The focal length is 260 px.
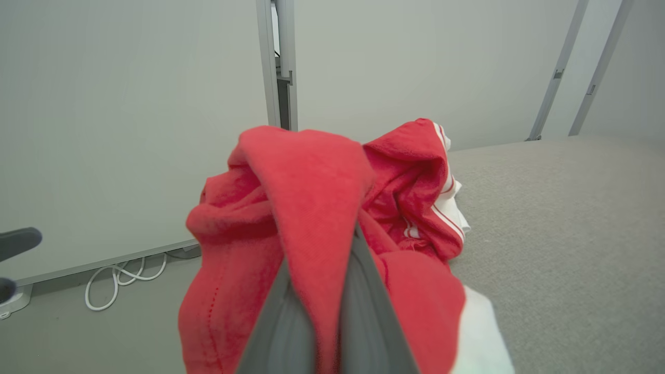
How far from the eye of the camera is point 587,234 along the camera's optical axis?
28.9 centimetres

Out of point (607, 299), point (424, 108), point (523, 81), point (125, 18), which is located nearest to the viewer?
point (607, 299)

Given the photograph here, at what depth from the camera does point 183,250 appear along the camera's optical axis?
769mm

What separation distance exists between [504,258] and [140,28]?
67.9cm

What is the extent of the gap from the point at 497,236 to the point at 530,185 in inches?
6.68

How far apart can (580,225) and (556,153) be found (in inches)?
11.56

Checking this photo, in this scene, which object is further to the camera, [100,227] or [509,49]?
[509,49]

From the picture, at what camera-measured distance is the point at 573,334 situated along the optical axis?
18.9cm

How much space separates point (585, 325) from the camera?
0.195 metres

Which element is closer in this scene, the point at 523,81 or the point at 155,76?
the point at 155,76

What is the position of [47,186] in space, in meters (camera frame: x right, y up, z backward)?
(-0.596, -0.002, -0.508)

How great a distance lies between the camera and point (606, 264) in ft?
0.815

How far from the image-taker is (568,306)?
0.210 meters

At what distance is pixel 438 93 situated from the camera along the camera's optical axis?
79.3cm

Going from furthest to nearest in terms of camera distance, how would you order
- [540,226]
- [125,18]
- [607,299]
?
[125,18] > [540,226] > [607,299]

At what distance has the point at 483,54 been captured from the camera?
786 millimetres

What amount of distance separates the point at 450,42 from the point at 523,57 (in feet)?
1.173

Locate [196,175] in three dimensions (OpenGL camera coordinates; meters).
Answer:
(-0.329, 0.026, -0.623)

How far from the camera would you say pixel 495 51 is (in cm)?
79.8

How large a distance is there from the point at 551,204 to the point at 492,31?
679 millimetres

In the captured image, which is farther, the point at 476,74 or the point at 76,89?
the point at 476,74

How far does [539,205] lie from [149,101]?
71.3cm

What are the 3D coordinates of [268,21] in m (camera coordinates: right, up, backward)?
(-0.130, 0.352, -0.534)
